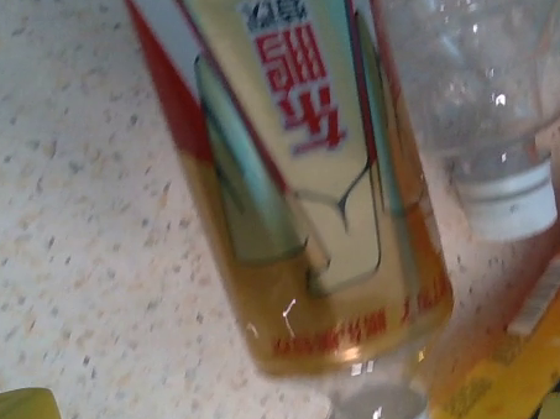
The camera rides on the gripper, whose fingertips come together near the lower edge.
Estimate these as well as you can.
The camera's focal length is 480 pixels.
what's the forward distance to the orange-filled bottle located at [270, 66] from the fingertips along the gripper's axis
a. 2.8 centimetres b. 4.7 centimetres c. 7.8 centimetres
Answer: b. 4.7 centimetres
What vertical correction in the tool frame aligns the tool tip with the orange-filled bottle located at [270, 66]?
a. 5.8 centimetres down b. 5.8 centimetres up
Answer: b. 5.8 centimetres up
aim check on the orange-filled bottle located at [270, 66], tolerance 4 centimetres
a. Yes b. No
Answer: b. No
